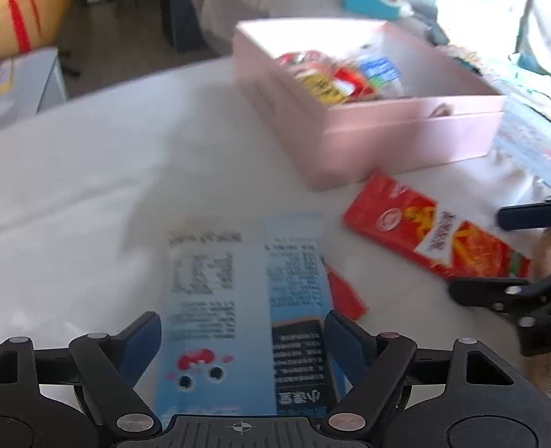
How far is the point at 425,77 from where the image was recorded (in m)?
0.355

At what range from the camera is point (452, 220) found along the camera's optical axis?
23.0 centimetres

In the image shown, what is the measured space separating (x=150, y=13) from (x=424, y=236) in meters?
2.948

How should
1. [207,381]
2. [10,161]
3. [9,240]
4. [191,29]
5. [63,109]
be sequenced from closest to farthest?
[207,381] < [9,240] < [10,161] < [63,109] < [191,29]

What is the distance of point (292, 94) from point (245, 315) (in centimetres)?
17.6

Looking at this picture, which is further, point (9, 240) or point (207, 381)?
point (9, 240)

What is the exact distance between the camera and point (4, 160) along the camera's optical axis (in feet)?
0.869

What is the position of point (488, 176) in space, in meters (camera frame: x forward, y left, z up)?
(0.286, -0.197, 0.044)

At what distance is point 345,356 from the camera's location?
10.9cm

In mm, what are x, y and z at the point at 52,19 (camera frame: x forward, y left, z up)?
(1264, 1034, 998)

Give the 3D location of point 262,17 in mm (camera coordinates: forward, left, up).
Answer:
(998, 29, 651)

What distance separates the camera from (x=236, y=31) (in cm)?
32.7

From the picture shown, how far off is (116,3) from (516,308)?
3.855 meters

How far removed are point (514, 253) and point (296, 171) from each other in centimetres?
17.7

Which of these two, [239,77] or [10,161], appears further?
[239,77]

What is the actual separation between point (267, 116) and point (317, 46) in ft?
0.473

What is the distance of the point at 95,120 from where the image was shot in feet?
1.014

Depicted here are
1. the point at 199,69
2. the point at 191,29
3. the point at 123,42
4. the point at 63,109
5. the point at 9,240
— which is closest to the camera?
the point at 9,240

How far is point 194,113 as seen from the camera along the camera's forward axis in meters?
0.320

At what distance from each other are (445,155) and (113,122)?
0.303 metres

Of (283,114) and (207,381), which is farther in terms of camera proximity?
(283,114)

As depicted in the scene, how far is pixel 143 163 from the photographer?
0.870 feet

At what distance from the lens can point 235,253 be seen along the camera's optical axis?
0.142 m
